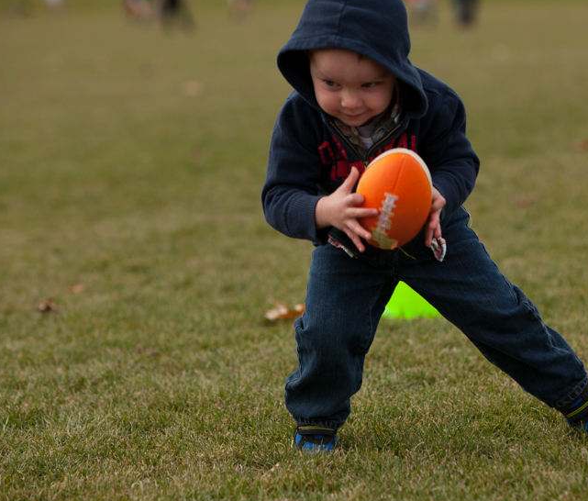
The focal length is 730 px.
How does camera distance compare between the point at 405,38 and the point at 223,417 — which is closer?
the point at 405,38

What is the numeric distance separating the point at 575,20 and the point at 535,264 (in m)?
21.0

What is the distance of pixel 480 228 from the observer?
542cm

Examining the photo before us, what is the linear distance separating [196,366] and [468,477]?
1594 mm

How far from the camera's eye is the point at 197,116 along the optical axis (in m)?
10.3

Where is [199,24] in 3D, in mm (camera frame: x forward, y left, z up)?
(28801, 3728, 8923)

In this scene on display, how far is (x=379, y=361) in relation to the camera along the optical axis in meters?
3.47

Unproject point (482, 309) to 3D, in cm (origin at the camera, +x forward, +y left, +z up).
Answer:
(245, -64, -20)

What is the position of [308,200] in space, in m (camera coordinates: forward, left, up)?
(2.29, -0.05, 0.16)

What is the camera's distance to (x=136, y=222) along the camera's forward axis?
6.09 metres

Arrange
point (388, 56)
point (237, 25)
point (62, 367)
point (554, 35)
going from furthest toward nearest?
point (237, 25) > point (554, 35) > point (62, 367) > point (388, 56)

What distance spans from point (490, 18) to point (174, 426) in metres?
25.5

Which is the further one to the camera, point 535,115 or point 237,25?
point 237,25

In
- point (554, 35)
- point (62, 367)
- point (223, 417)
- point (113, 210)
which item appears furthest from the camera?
point (554, 35)

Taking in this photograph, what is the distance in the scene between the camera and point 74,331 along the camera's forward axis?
4045mm

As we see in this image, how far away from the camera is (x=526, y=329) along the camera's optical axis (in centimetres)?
249

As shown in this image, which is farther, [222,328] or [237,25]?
[237,25]

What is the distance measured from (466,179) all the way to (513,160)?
511 cm

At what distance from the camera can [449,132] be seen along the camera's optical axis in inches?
98.3

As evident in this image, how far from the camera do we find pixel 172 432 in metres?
2.83

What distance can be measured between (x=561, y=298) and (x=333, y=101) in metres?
2.34

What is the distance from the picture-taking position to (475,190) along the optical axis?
20.9 feet

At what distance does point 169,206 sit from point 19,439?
3.85m
